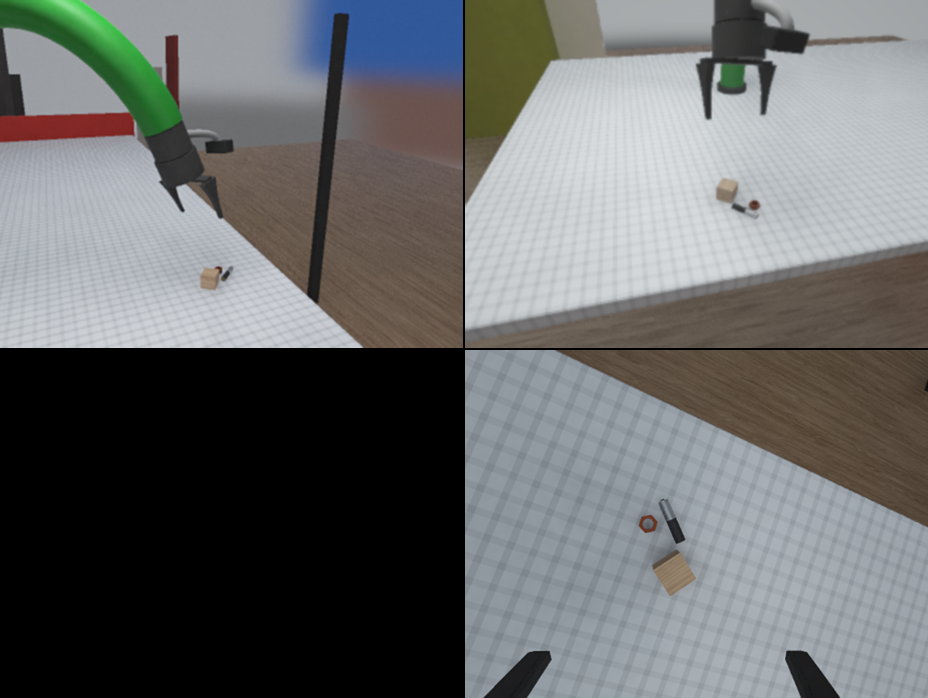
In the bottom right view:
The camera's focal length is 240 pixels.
Operator: How far should the hand move laterally to line up with the nut located at (641, 523)? Give it in centimeters. No need to be exact. Spell it out.
Robot: four centimetres to the left
Operator: Given the gripper's current pointing direction, how far ahead of the fingertips is the nut located at (641, 523)? Give it in centimeters. No need to be exact. Spell it out.
Robot: fourteen centimetres
Operator: What is the current distance between the fingertips and the battery located at (671, 520)? Give it in centimeters. No need to be exact. Spell it out.
Robot: fourteen centimetres
